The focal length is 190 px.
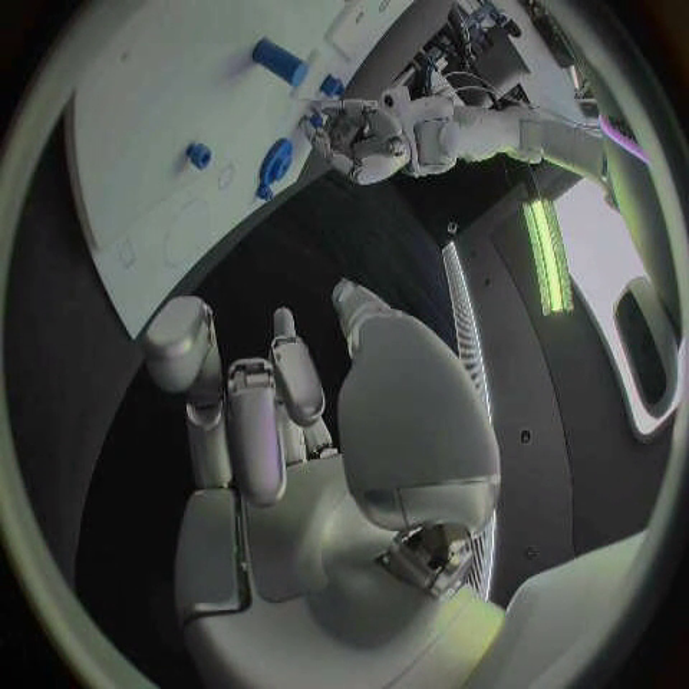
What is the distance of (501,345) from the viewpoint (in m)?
1.561

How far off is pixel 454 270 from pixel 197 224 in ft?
9.897

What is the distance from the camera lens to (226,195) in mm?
176

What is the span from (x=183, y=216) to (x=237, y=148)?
2.97 inches

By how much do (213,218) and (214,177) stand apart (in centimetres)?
5.2

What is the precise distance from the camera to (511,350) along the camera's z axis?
1.450 meters

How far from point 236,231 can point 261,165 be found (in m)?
0.140

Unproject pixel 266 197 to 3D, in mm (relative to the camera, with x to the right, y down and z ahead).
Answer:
(-112, -176, 246)

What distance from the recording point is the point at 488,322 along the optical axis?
5.812 ft

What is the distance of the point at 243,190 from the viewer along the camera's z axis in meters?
0.202

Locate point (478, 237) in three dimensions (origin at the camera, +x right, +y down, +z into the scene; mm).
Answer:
(1992, -1226, 2220)

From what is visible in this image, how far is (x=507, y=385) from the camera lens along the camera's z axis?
54.68 inches

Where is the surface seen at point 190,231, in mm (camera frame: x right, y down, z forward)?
(-156, -92, 151)

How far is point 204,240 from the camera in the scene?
0.187 m

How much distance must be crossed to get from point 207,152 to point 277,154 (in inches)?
5.84

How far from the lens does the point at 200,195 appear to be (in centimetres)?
13.4

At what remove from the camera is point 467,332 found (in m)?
1.973
